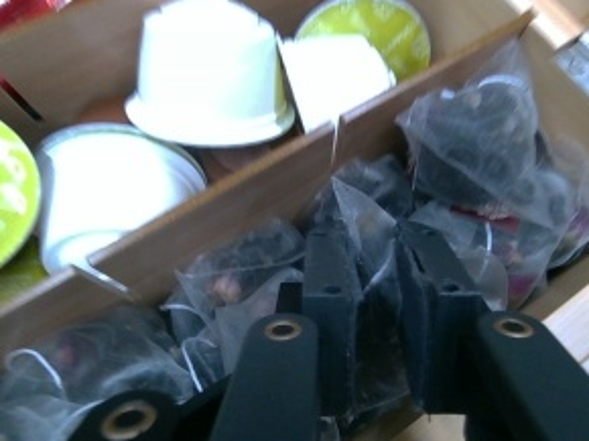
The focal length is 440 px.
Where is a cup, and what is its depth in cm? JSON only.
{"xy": [208, 100], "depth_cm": 12.3}
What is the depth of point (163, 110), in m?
0.126
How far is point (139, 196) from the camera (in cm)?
12.2
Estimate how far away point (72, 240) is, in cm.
11.5
